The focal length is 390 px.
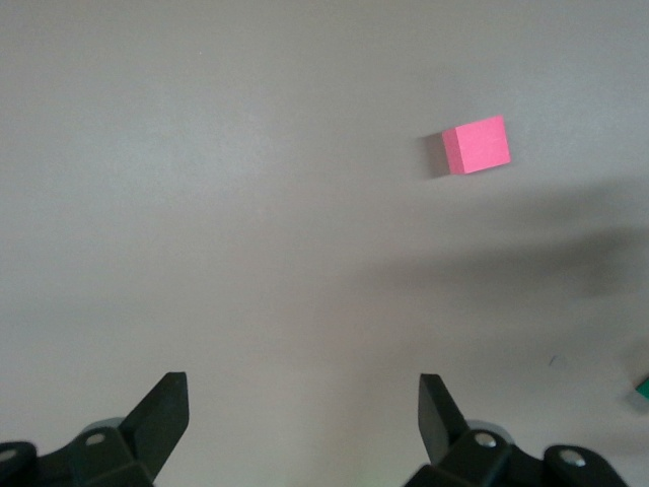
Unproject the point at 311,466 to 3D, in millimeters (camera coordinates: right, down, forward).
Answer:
(-26, 360, 643)

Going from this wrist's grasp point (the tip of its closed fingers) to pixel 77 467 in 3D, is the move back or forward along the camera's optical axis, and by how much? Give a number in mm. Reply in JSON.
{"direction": "back", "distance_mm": 68}

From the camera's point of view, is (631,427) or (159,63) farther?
(631,427)

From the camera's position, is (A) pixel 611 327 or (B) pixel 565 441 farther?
(B) pixel 565 441

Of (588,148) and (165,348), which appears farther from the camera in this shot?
(165,348)

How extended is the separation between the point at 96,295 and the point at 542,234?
0.666 m

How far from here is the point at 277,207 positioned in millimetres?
563

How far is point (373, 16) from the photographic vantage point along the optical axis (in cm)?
51.5

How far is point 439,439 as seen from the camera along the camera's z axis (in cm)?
12.2

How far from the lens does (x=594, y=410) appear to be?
2.038 ft

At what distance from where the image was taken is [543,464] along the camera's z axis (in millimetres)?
99

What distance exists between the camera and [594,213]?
0.561m

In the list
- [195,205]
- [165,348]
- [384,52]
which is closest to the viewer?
[384,52]

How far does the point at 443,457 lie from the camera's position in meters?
0.107

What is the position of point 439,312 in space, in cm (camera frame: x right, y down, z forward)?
(16.8, 9.8, 59.1)

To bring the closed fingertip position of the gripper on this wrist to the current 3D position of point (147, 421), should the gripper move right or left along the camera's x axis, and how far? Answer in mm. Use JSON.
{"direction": "left", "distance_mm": 44}

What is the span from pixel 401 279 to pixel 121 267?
16.36 inches

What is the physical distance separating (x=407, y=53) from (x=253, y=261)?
1.174 ft

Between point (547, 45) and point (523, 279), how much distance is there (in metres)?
0.323

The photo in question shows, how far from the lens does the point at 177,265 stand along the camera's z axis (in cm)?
58.0

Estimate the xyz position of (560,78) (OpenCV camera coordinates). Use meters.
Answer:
(0.315, -0.229, 0.527)

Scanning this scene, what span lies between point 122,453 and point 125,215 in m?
0.530

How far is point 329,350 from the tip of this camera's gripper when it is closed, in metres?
0.450

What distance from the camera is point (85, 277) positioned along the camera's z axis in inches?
22.99

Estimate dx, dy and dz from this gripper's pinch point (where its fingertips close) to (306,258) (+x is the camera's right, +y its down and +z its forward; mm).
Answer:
(-20, -47, 412)

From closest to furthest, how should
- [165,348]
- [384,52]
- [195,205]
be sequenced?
[384,52]
[195,205]
[165,348]

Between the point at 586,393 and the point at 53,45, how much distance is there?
3.050 ft
